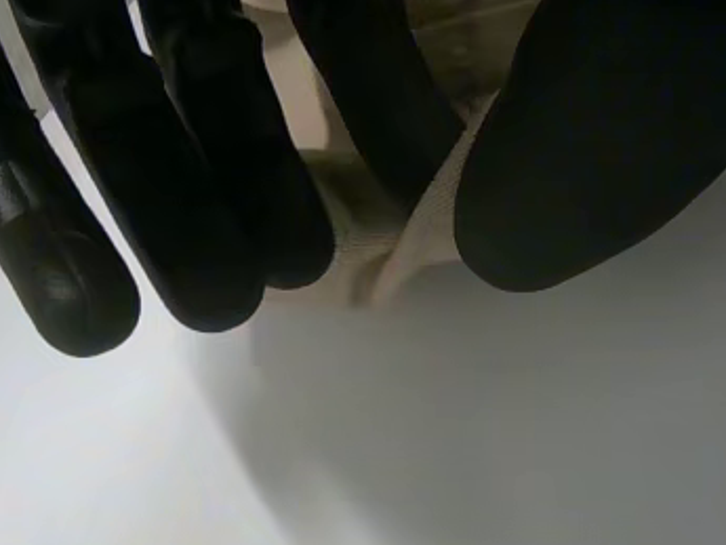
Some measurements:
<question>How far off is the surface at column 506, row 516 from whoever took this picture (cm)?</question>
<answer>12.4 cm, roughly.</answer>
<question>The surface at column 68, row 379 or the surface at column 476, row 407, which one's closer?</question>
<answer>The surface at column 476, row 407 sits closer.</answer>
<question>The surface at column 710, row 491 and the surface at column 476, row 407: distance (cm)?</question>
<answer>That's roughly 4.3 cm.</answer>
